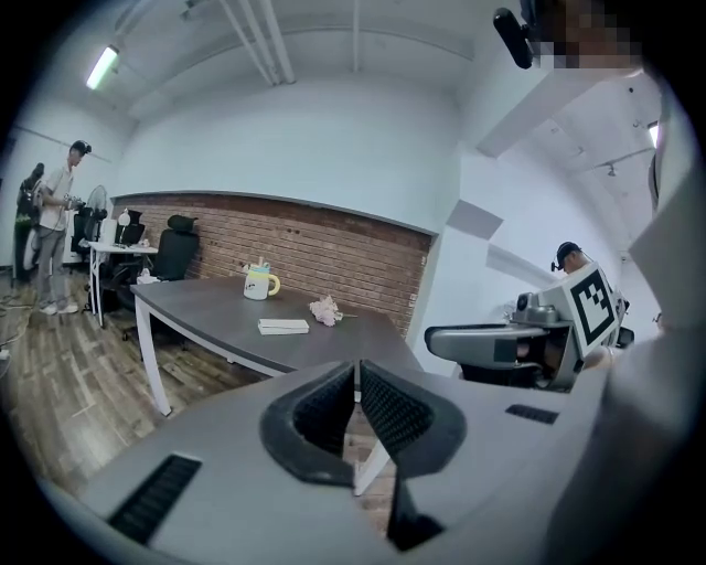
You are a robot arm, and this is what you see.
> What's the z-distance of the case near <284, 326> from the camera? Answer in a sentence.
The distance from the camera to the case near <284, 326> is 0.515 m.
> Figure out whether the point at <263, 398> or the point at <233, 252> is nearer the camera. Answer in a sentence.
Out of the point at <233, 252> and the point at <263, 398>, closest to the camera is the point at <263, 398>.
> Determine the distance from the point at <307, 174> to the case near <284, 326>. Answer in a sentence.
The direct distance between the point at <307, 174> and the case near <284, 326> works out to 1.128 m.
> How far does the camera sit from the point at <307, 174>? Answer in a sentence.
In this image, the depth of the point at <307, 174> is roughly 1.104 m.
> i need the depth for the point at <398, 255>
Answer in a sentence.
The camera sees the point at <398, 255> at a depth of 1.284 m.
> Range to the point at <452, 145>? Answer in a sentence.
The depth at the point at <452, 145> is 1.086 m.
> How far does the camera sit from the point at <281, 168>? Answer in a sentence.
From the viewpoint of this photo, the point at <281, 168> is 1.099 m away.
